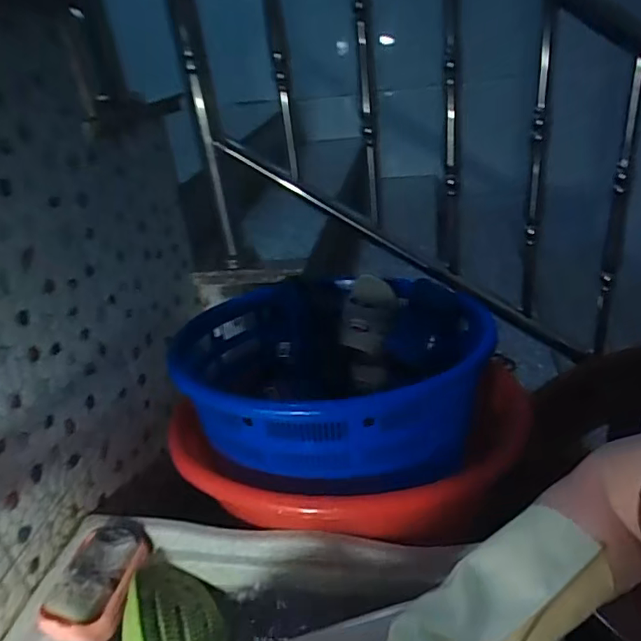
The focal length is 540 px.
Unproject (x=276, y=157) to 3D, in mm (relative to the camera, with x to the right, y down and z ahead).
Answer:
(-117, -437, 1438)

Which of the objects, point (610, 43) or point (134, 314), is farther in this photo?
point (610, 43)

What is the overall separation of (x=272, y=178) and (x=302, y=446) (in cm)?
52.3

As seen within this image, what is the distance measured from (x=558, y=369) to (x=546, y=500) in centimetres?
78.2

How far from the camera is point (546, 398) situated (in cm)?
95.8

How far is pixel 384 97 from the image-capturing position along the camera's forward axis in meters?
1.60

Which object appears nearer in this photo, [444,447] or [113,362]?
[444,447]

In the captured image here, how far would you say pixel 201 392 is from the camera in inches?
25.14

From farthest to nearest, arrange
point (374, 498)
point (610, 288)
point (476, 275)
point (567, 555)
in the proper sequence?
point (476, 275) → point (610, 288) → point (374, 498) → point (567, 555)

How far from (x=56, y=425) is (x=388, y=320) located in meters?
0.53

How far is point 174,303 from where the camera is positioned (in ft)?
3.18

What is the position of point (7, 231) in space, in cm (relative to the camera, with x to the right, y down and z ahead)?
(-34.0, -9.7, 58.1)

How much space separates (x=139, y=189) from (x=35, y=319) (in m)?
0.31

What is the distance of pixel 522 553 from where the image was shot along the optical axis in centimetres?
37.9

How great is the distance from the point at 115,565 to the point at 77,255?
0.39 metres

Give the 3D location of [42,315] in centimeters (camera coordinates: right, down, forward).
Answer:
(-33.1, -0.5, 63.7)

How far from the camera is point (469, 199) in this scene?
1401 millimetres

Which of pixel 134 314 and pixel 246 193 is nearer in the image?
pixel 134 314

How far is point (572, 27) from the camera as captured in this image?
878mm

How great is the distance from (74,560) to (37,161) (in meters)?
0.48

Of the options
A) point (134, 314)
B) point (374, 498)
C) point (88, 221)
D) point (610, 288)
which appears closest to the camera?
point (374, 498)

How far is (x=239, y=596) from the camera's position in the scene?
68.4 cm

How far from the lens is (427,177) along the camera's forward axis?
75.83 inches
